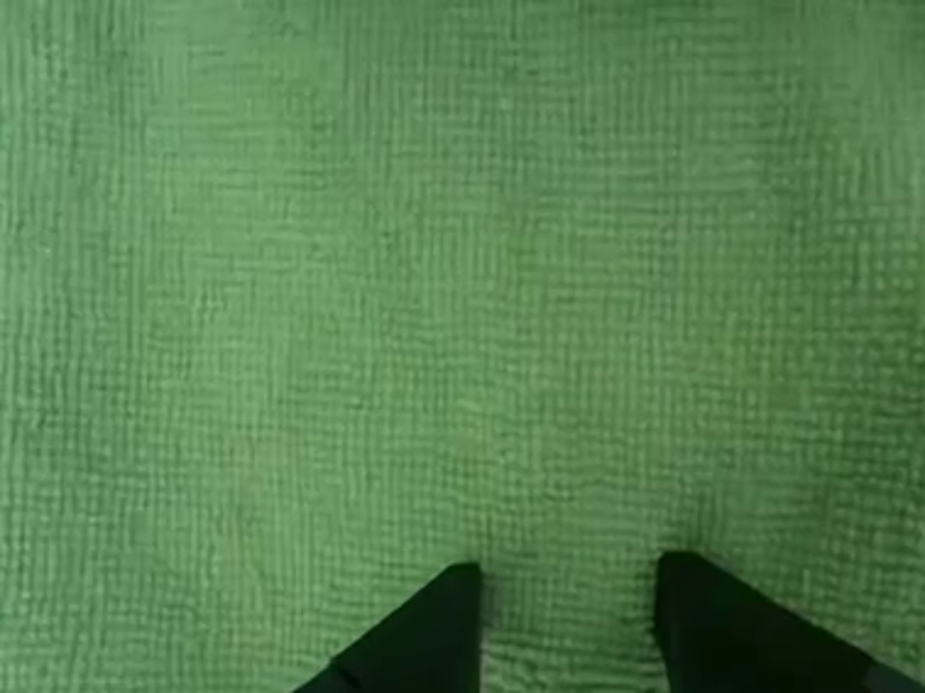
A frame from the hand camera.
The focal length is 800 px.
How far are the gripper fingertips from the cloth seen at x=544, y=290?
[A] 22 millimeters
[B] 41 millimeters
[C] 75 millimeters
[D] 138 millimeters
[B]
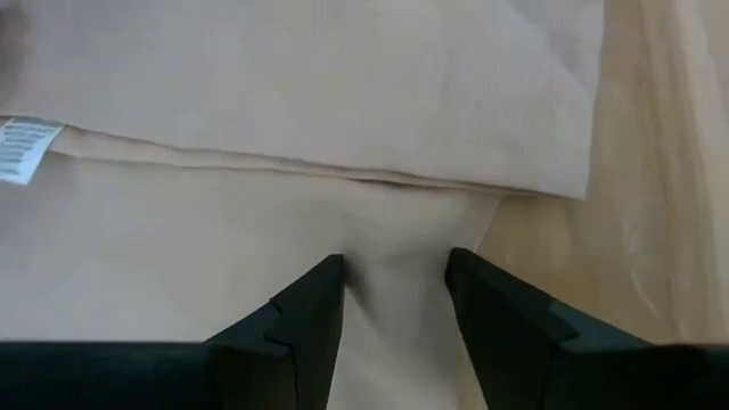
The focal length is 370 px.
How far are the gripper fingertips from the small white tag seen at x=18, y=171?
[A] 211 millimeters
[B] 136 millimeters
[B]
